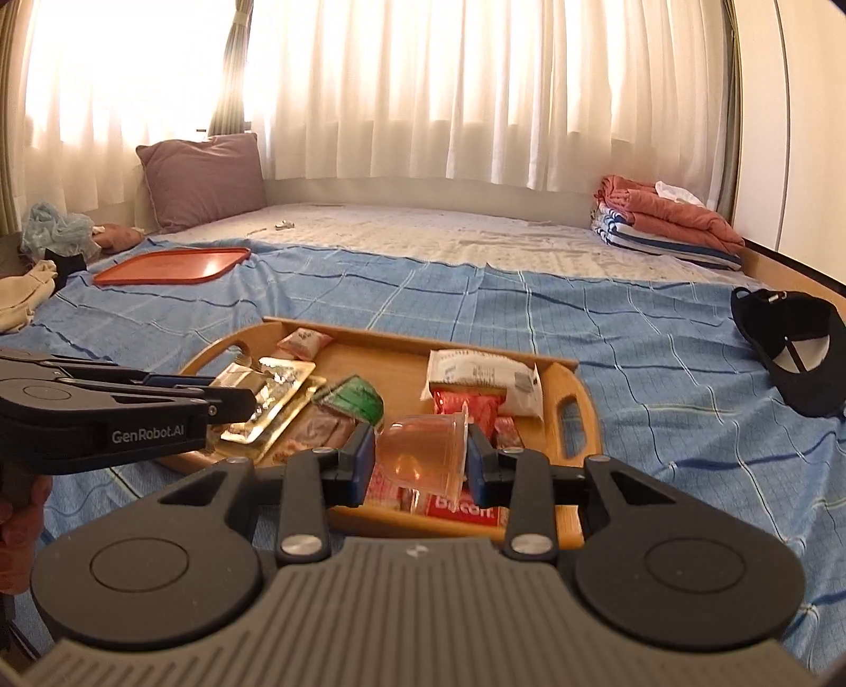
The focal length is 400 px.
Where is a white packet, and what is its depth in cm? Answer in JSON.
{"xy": [450, 365], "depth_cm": 37.1}
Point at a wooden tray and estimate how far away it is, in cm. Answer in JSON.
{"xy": [389, 361], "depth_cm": 42.0}
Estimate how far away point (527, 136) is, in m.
1.42
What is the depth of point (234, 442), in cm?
27.3
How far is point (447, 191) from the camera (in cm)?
160.0
